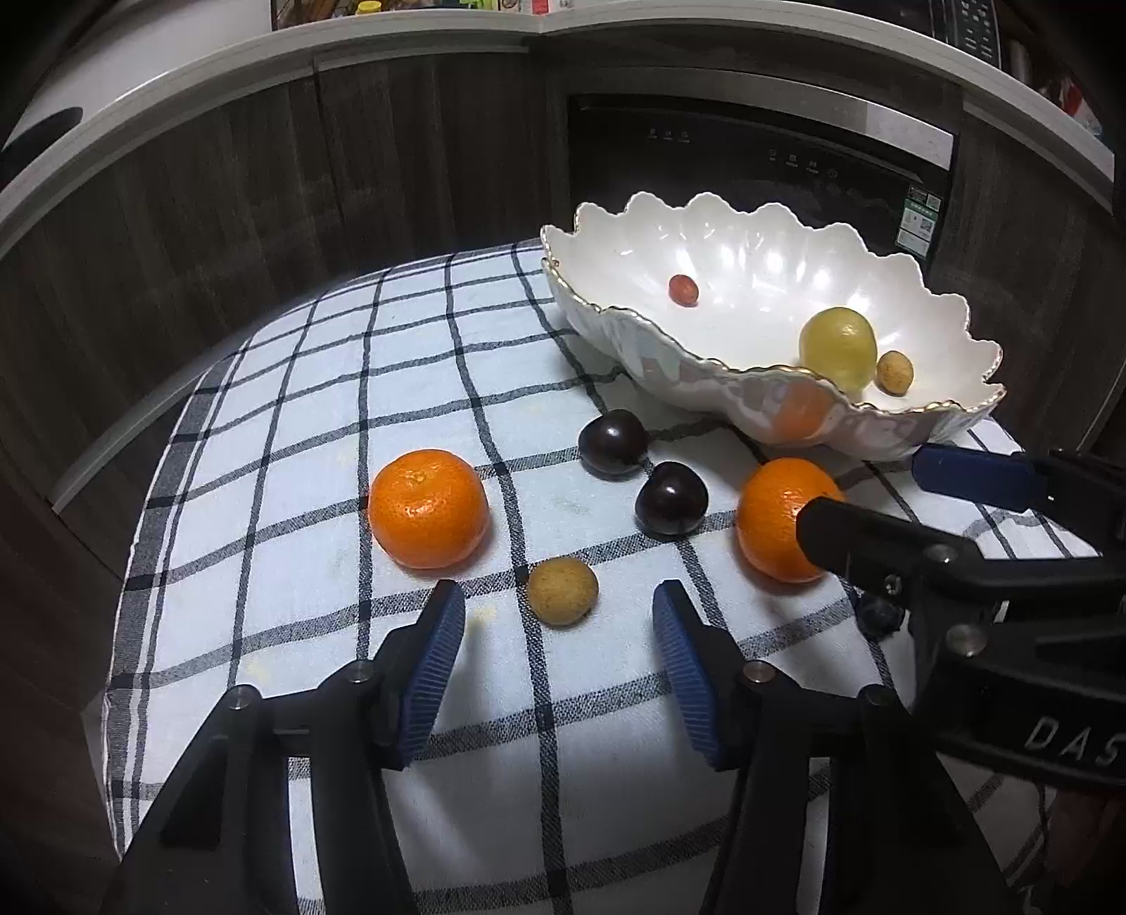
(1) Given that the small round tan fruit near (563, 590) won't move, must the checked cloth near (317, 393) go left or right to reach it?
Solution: right
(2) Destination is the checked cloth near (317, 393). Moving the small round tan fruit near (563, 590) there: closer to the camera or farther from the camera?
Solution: farther
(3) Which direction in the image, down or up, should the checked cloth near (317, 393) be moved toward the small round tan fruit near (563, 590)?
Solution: down
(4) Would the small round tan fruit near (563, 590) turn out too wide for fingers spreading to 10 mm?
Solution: yes
